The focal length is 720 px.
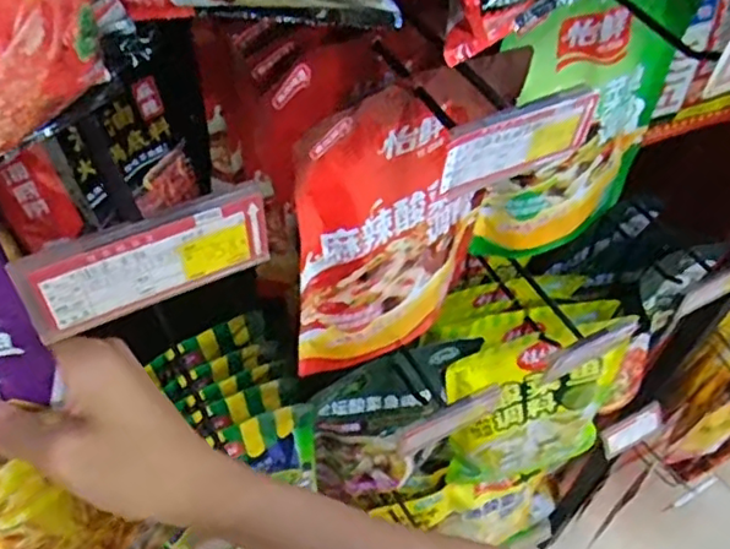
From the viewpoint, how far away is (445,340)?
2.353 feet

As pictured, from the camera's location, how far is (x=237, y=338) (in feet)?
2.40

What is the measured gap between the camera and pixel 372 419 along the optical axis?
75.5 centimetres

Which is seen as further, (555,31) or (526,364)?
(526,364)

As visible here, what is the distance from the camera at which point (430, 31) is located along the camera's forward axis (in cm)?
40.3

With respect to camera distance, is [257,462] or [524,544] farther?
[524,544]

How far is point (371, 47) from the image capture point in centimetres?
46.1

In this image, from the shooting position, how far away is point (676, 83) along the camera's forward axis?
2.194ft

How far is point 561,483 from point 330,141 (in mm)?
1153

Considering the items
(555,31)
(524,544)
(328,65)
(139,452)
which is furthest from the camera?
(524,544)

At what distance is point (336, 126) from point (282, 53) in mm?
77

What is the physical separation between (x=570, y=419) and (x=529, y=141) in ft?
1.73

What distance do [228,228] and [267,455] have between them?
426 millimetres

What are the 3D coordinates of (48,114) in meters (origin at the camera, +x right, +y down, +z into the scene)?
(-0.134, -0.068, 0.303)

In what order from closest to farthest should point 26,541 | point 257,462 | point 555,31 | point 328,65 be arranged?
point 26,541 < point 328,65 < point 555,31 < point 257,462

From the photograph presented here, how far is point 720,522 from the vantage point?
1.80 m

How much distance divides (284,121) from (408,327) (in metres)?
0.23

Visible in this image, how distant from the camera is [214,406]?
65.5 centimetres

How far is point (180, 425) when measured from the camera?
35.9 cm

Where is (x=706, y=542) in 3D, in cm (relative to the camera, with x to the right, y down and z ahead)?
(87.5, 68.6, 183.6)

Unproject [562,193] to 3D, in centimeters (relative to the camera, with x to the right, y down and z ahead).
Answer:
(17.6, -7.3, 63.9)

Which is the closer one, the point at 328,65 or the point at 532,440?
the point at 328,65

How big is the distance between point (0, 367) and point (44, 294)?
85 millimetres
